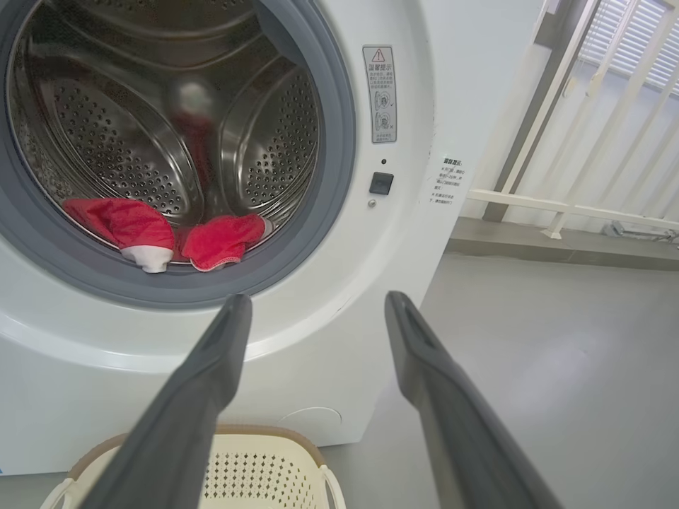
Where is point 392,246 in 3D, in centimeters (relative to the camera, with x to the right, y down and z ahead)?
(5.8, -0.8, 39.1)

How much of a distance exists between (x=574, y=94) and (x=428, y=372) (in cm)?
161.5

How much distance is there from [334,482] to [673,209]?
2.120 meters

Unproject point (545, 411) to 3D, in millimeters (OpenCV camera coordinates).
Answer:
(461, 354, 801)

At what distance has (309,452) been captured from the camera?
17.29 inches

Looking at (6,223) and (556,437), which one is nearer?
(6,223)

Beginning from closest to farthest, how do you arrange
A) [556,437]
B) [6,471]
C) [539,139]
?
[6,471], [556,437], [539,139]

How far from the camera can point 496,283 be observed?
4.144ft

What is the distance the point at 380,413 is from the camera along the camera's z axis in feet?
2.272

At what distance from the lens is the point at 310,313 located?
16.73 inches

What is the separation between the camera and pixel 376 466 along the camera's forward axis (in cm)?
59.9

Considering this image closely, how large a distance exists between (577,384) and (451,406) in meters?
1.051

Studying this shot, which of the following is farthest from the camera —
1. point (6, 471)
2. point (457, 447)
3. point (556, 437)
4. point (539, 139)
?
point (539, 139)

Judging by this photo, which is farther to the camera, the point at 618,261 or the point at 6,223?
the point at 618,261

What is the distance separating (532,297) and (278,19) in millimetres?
1234

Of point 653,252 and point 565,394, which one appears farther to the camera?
point 653,252

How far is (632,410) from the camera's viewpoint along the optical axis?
2.816 feet

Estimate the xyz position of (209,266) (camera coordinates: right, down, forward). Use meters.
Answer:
(-0.155, 0.016, 0.403)

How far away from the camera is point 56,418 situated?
0.390m

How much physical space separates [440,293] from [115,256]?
0.961 metres

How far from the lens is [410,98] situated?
31.8 centimetres

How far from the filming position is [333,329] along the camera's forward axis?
431mm

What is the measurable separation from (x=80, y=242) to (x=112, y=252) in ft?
0.119
